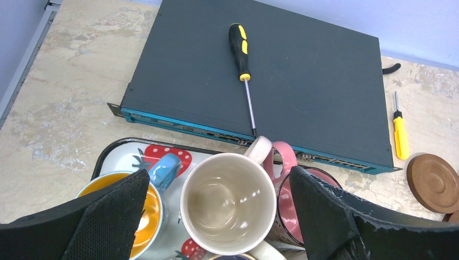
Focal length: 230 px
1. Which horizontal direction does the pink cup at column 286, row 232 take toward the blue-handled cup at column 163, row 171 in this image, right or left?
left
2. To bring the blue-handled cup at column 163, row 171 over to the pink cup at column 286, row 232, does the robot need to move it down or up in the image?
down
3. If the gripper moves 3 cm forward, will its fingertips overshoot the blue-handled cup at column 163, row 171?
no
